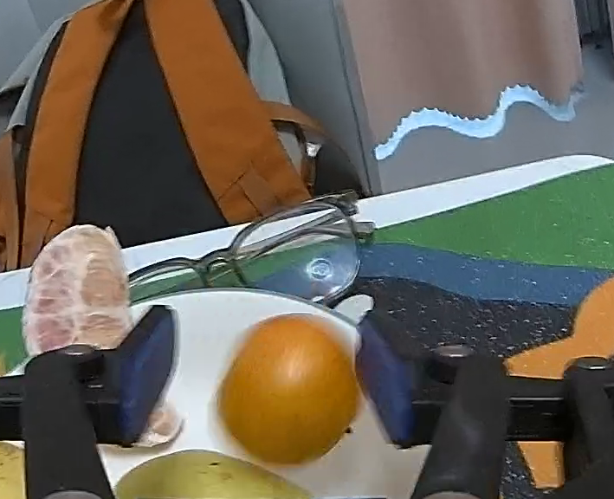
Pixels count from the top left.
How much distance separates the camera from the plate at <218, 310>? The z-distance from the camera to the plate at <218, 310> is 248 mm.
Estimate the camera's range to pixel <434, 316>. The z-distance from the camera to pixel <434, 316> is 260 mm.
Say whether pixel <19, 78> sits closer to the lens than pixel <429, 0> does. Yes
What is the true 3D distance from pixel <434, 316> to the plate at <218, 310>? A straight line from pixel <434, 316> to the plate at <218, 310> would be 87 mm long.
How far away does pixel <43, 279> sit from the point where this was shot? The depth of pixel <43, 279> is 246 mm.
